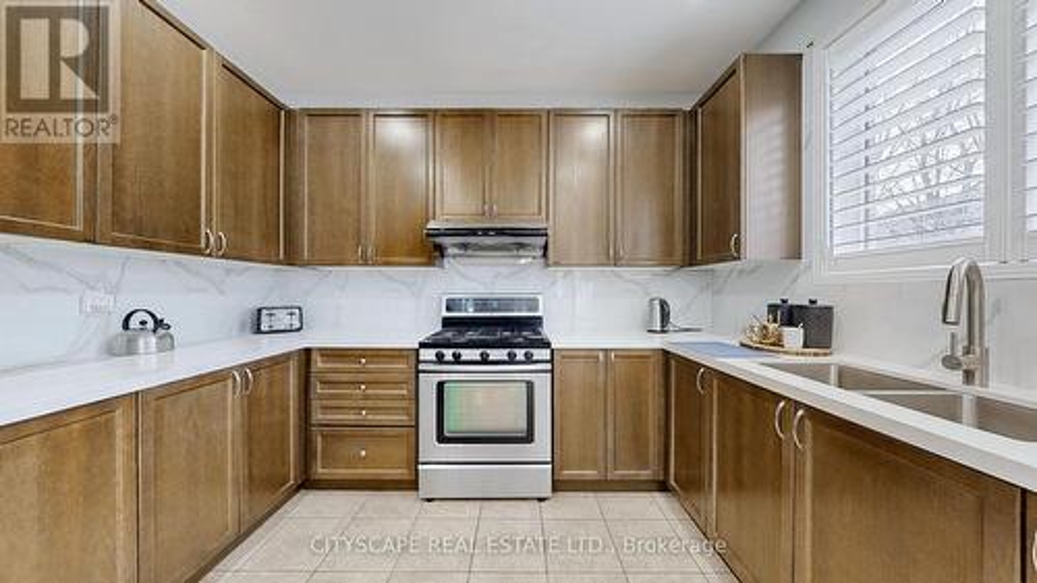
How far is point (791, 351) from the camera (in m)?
2.215
